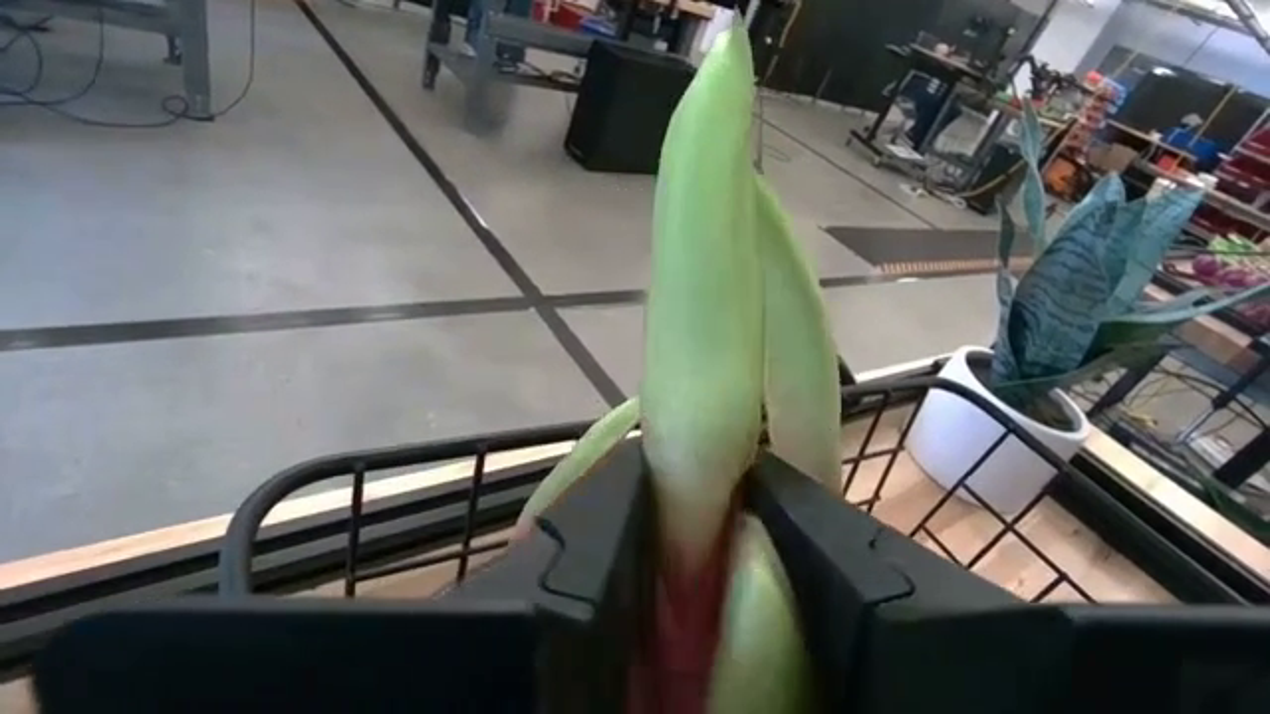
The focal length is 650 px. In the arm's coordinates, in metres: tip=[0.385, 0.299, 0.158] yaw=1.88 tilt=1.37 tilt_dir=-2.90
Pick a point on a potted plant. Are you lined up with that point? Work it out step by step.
Potted plant: pixel (1078, 326)
Going straight down, the gripper lands at: (698, 474)
Offset right in the picture ≈ 0.267 m
Offset up in the picture ≈ 0.243 m
Picture right, in the arm's axes = (cos(yaw), sin(yaw)) = (cos(1.88), sin(1.88)) = (-0.304, 0.953)
Picture up, in the arm's axes = (-sin(yaw), cos(yaw)) = (-0.953, -0.304)
Move = offset right × picture right + offset up × picture up = 0.267 × (-0.304, 0.953) + 0.243 × (-0.953, -0.304) = (-0.313, 0.181) m
Target = tip + move = (0.385, 0.299) + (-0.313, 0.181) = (0.072, 0.480) m
Length of the move = √((-0.313)² + 0.181²) = 0.362 m
Lined up (within 0.02 m)? 0.362 ≥ 0.02, so no
